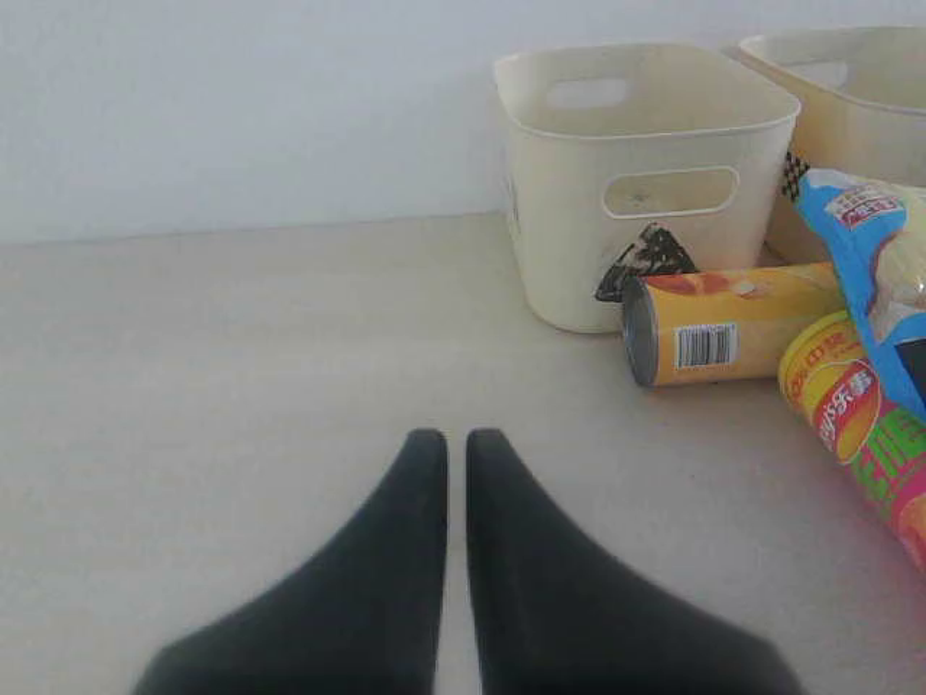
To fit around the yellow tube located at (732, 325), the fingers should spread 6.4 cm.
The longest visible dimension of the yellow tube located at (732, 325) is 11.4 cm.
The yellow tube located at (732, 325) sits 40.4 cm from the camera.
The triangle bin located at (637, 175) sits 42.3 cm from the camera.
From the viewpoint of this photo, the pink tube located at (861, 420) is 32.5 cm away.
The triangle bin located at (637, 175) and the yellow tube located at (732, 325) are 10.2 cm apart.
